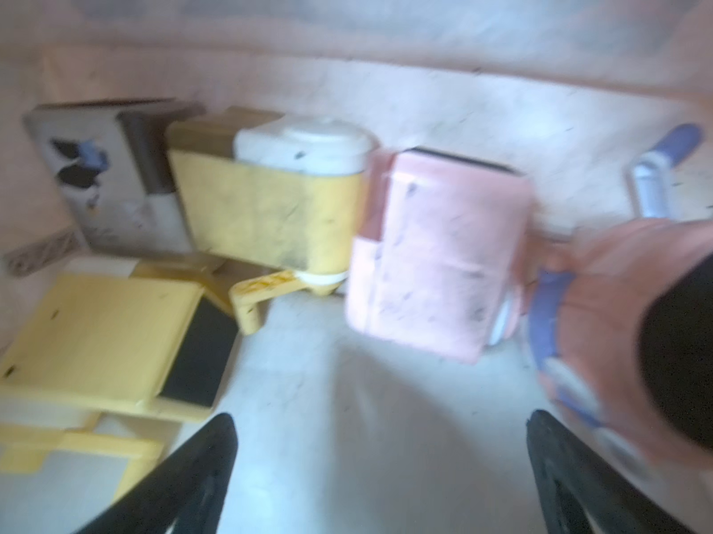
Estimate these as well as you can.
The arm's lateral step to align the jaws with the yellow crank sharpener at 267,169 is 4.8cm to the left.
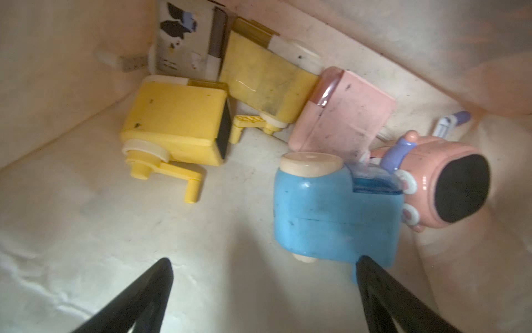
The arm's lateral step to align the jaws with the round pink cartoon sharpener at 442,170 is 12.5cm to the right.
